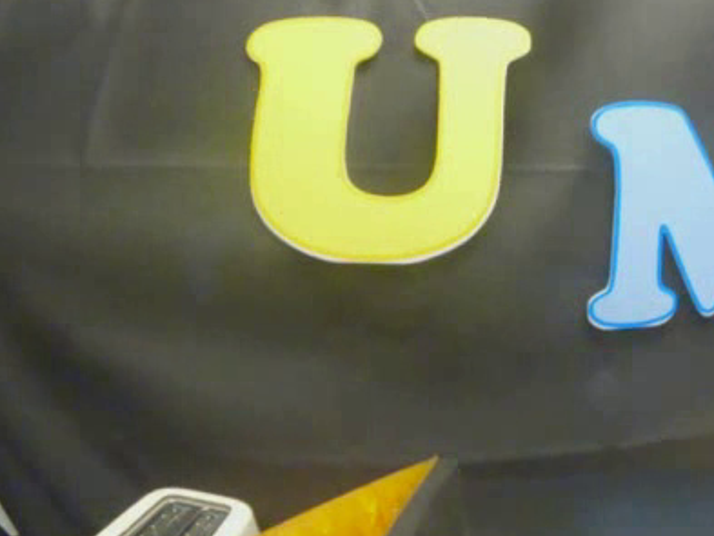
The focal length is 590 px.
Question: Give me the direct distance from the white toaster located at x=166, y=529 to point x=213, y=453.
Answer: 21.1 centimeters

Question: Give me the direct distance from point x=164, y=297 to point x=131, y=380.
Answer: 14.6 centimeters

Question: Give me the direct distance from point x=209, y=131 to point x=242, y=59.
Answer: 10.8 centimeters

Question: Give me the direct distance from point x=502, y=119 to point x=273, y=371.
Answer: 44.5 centimeters

